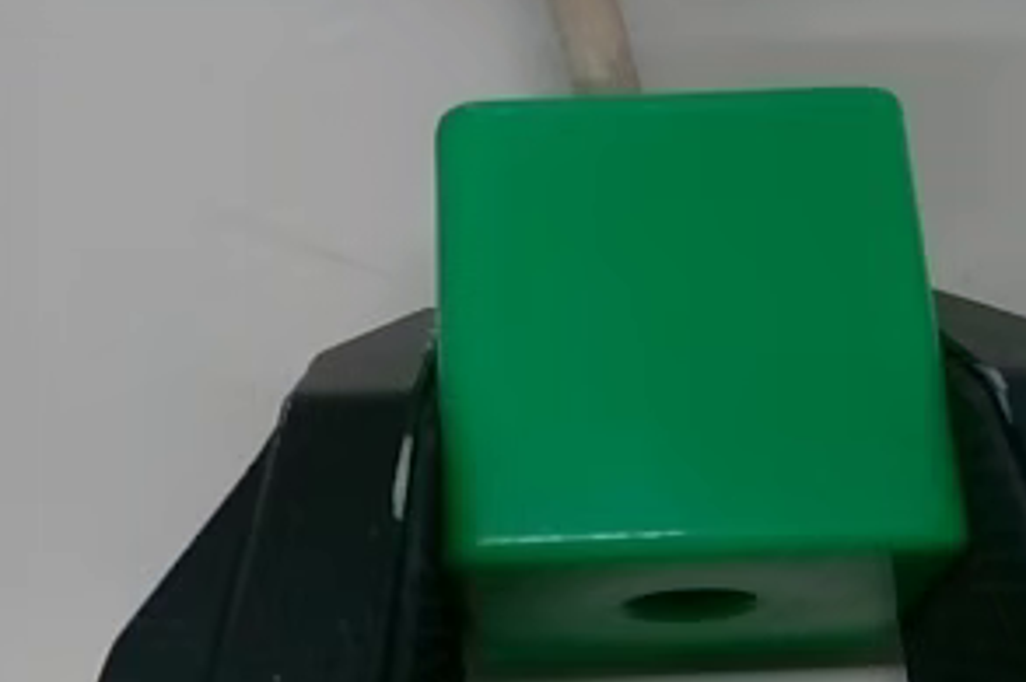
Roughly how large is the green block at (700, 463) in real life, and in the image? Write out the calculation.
Real span: about 3.6 cm
Edge pixels: (682, 97), (711, 666)
Apparent span = sqrt((711 - 682)^2 + (666 - 97)^2) = 570 px
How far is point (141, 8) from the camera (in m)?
0.12
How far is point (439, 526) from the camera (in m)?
0.07
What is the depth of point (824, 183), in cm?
8.2
